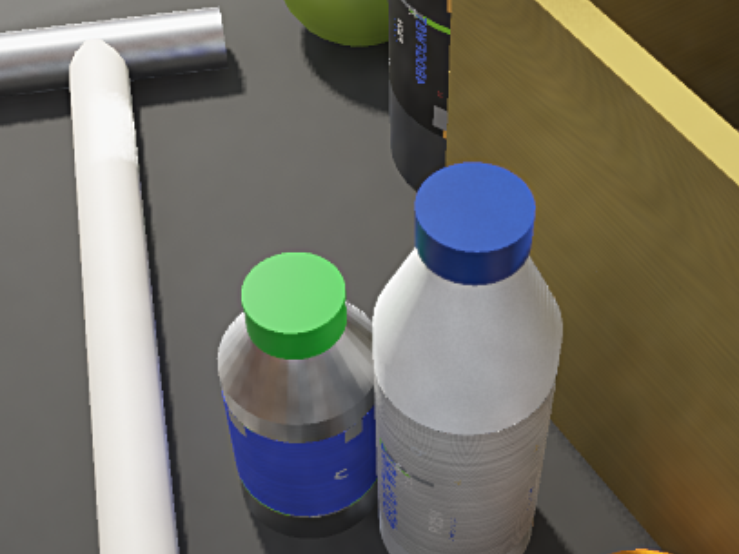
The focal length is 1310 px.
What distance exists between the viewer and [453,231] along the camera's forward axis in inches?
12.60

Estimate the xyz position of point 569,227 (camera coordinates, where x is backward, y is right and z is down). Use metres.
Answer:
(-0.397, 0.061, -0.015)

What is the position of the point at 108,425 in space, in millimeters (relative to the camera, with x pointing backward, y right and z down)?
(-447, -88, 50)

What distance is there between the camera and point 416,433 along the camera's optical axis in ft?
1.199

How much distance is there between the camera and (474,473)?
0.374 meters

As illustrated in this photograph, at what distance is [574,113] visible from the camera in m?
0.366

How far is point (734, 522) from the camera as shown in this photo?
0.387 metres

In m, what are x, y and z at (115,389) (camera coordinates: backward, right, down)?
(-0.455, -0.087, 0.039)

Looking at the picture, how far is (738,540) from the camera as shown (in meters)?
0.390

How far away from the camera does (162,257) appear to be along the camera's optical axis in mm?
525

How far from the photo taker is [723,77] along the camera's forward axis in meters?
0.495

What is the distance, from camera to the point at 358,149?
56.1cm
